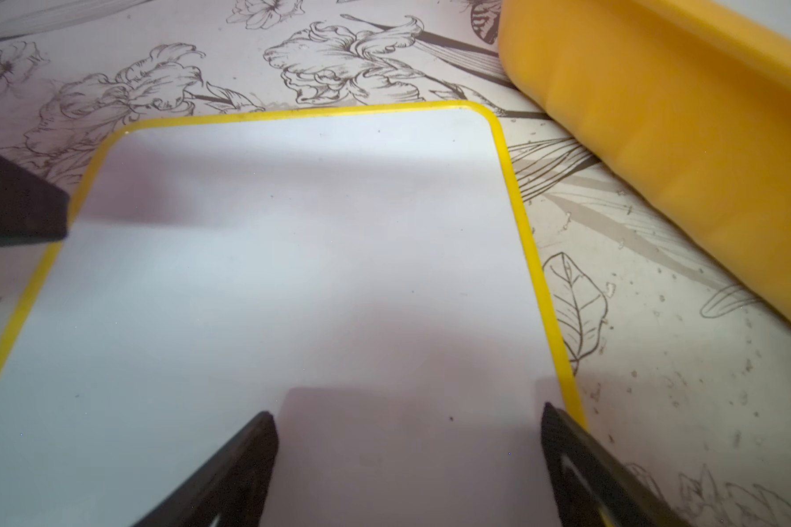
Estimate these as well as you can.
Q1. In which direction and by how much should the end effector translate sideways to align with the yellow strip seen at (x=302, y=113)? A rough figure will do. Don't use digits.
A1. left: six centimetres

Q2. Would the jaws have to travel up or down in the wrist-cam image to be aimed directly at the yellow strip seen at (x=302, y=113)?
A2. up

